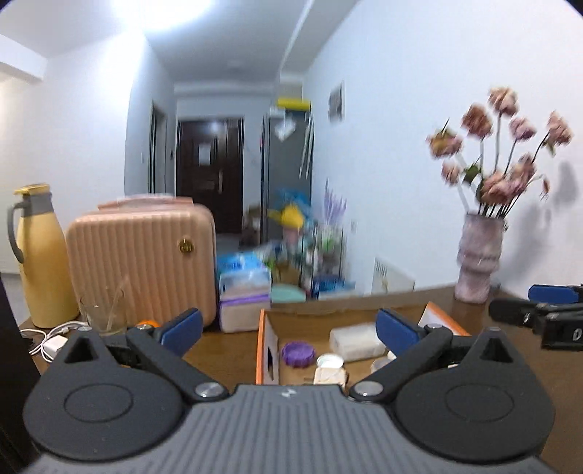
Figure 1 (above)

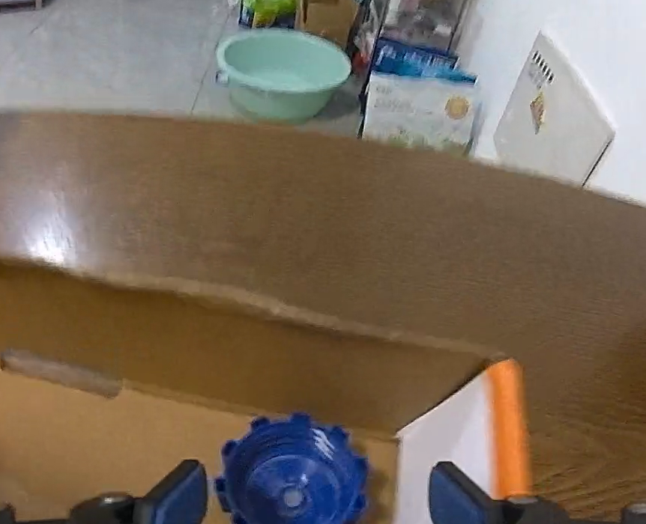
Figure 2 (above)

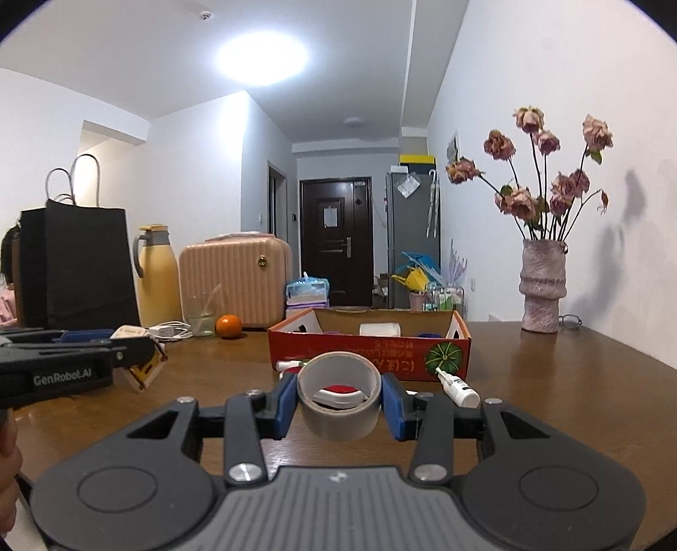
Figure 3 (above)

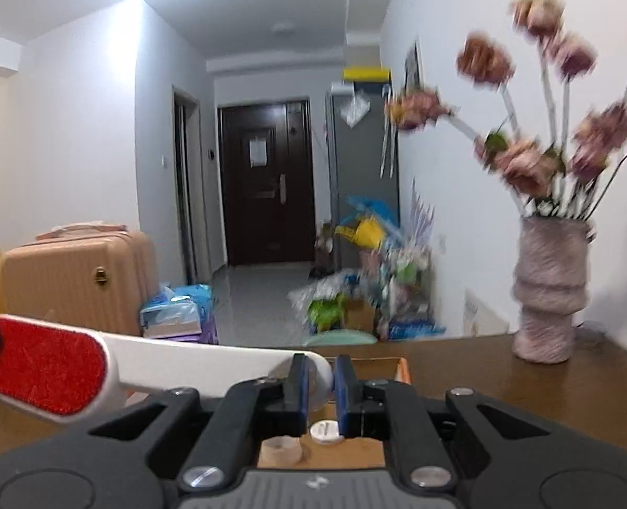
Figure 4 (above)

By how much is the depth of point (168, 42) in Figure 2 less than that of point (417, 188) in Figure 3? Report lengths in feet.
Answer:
3.6 feet
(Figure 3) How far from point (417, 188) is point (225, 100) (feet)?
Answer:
7.6 feet
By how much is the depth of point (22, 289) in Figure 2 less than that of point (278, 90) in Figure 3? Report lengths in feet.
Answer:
8.5 feet
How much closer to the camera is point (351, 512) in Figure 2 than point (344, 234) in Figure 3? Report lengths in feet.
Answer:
15.7 feet
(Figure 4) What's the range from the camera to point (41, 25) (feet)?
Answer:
7.6 feet
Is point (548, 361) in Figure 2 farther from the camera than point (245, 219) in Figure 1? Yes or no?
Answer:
no
